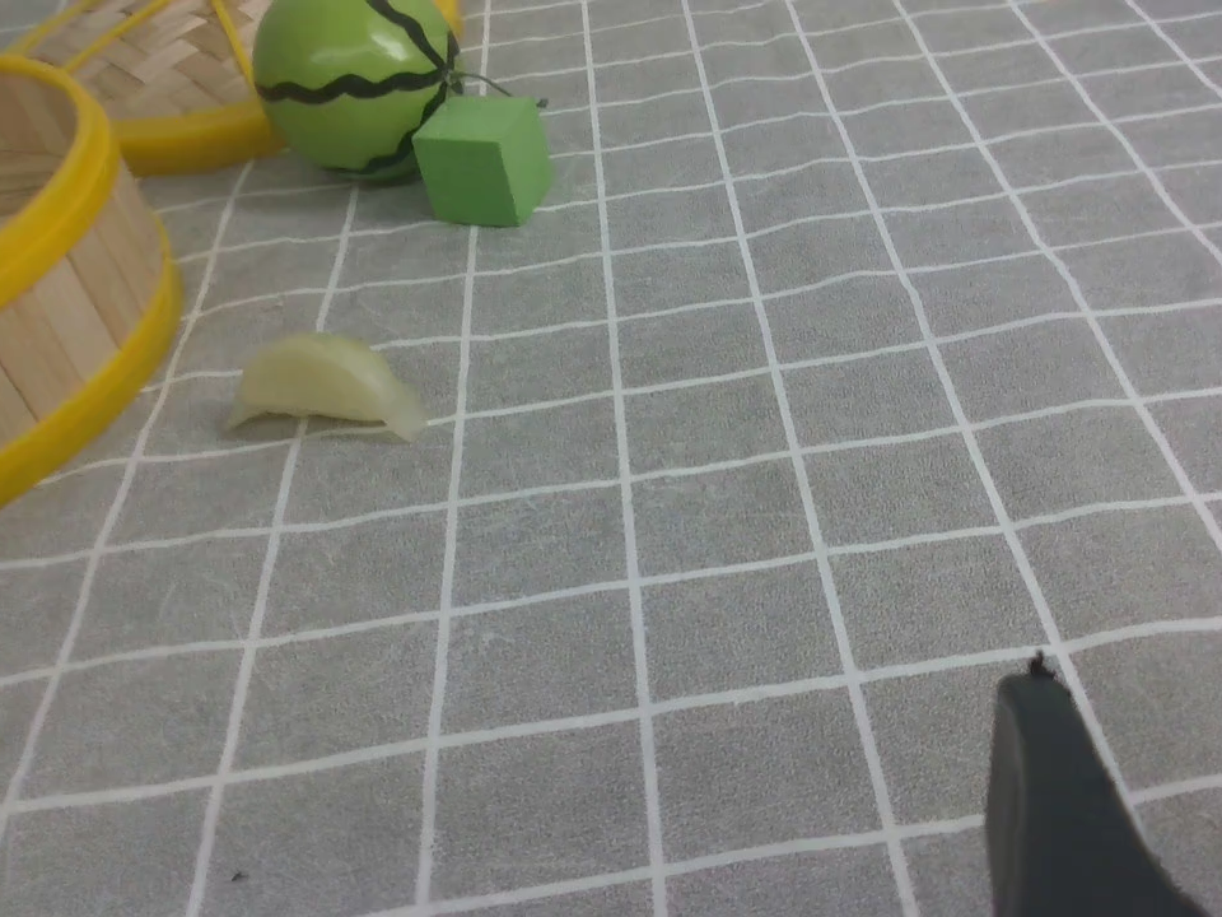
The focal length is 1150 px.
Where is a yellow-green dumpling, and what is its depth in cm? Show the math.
Location: (327, 385)
Endpoints: (241, 379), (413, 390)
Size in pixels = sqrt((413 - 241)**2 + (390 - 379)**2) = 172 px
True size ~ 5.2 cm
Depth = focal length * true size / size in pixels = 1150 * 5.2 / 172 = 34.8 cm
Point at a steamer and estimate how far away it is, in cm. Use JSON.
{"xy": [12, 333], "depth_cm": 34.0}
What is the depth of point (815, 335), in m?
0.378
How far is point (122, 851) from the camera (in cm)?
26.3
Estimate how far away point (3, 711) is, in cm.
29.5
